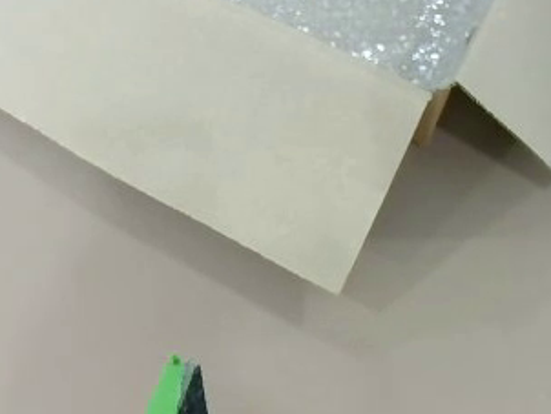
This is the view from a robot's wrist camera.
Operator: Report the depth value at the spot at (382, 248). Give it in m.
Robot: 0.407
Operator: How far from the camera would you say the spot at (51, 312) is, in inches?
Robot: 17.0
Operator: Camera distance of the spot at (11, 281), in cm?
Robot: 43.9
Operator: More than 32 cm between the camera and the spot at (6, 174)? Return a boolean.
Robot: true
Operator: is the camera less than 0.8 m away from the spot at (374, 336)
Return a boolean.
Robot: true
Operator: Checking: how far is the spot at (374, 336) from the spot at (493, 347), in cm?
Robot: 7.4
